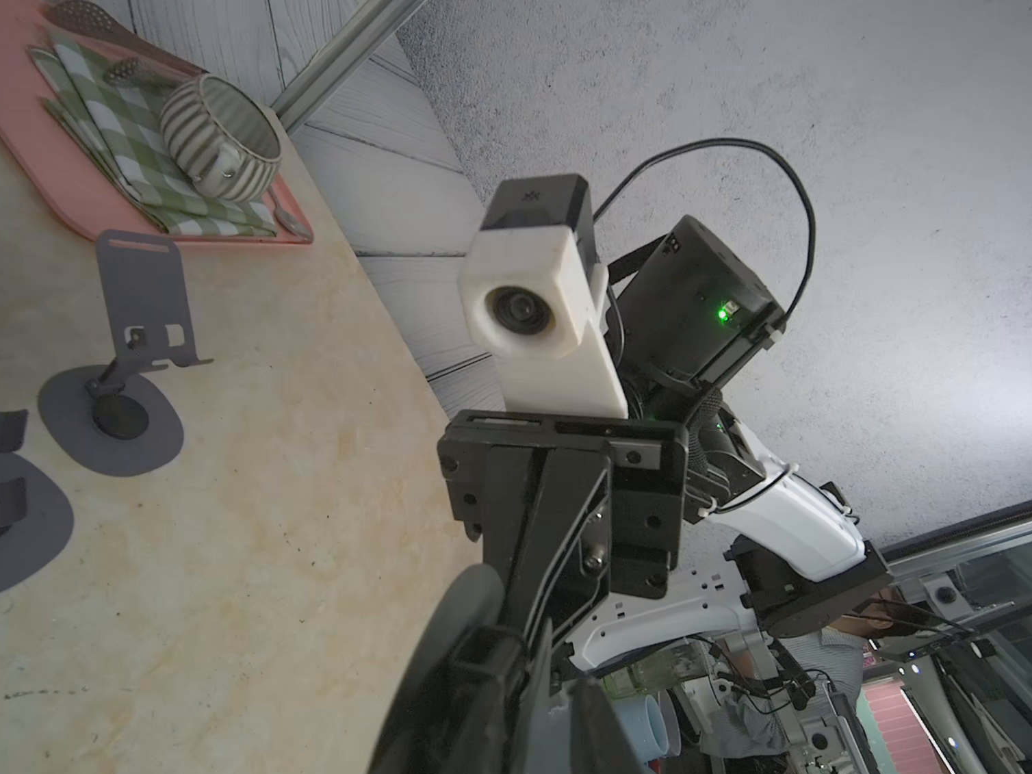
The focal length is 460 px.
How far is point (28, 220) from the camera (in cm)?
34.6
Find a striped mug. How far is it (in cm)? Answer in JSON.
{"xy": [218, 132], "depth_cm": 43.8}
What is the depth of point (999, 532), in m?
0.639
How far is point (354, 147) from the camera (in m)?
0.708
